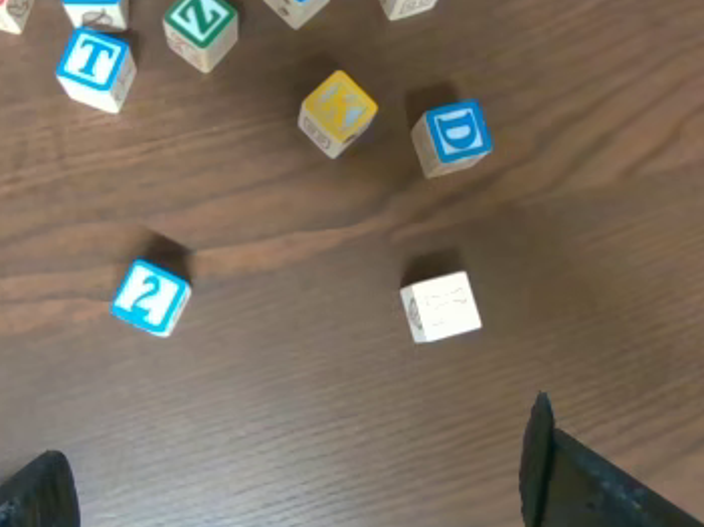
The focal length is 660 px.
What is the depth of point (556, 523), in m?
0.086
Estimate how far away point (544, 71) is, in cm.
39.1
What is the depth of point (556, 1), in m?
0.399
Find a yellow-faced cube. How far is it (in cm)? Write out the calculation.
Location: (336, 115)
Endpoints: (311, 138), (361, 89)
Apparent span = sqrt((361 - 311)^2 + (138 - 89)^2) = 70 px
True span: about 3.8 cm
Depth = focal length * true span / apparent span = 660 * 3.8 / 70 = 35.8 cm
